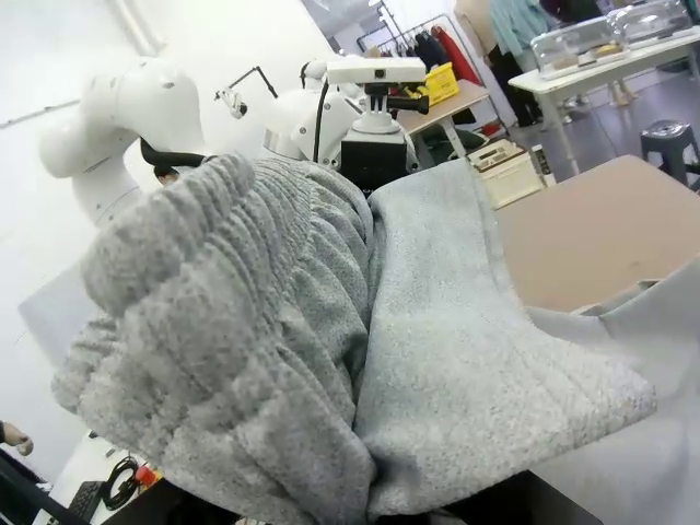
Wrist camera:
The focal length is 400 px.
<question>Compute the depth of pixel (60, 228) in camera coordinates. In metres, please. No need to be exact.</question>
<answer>2.2 m</answer>
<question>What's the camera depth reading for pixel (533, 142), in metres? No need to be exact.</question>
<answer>3.4 m</answer>
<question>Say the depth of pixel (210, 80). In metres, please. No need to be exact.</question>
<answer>3.4 m</answer>
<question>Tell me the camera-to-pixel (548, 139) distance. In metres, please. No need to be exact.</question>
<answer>3.2 m</answer>
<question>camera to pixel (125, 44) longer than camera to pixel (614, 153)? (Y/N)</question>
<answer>Y</answer>
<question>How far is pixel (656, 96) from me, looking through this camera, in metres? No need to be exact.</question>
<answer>2.7 m</answer>
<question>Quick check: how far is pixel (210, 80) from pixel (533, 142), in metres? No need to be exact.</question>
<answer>3.2 m</answer>
